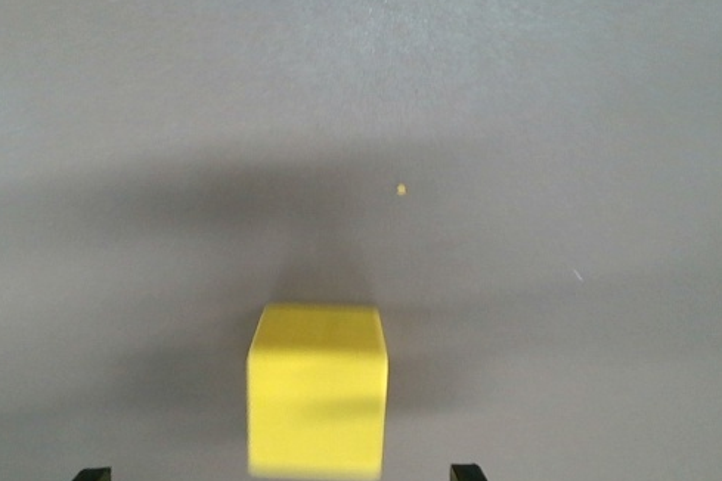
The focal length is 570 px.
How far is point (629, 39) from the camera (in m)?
0.21
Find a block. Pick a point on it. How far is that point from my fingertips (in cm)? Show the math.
Where the fingertips would meet: at (281, 475), depth ≈ 16.4 cm
Block: at (316, 390), depth ≈ 20.3 cm
Forward = object depth - fingertip depth = 20.3 - 16.4 = 3.9 cm
Right of the fingertips ≈ 1.0 cm
Down from the fingertips ≈ -1.6 cm
Total distance = √(forward² + right² + down²) = √(3.9² + 1.0² + (-1.6)²) = 4.3 cm
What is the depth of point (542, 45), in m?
0.21
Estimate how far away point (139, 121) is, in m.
0.23
